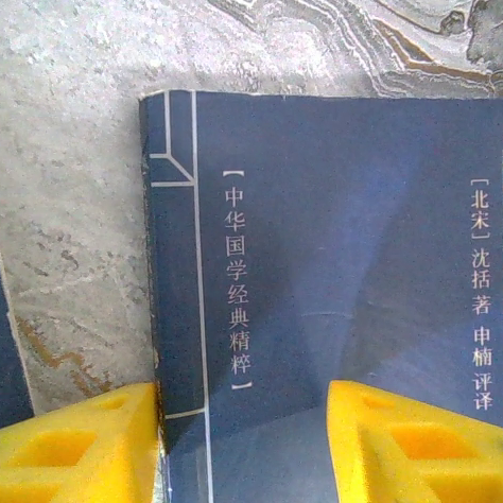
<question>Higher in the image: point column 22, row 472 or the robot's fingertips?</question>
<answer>the robot's fingertips</answer>
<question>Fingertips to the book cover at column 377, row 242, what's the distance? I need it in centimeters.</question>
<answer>4.8</answer>
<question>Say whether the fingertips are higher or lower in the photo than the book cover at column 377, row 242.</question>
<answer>lower</answer>
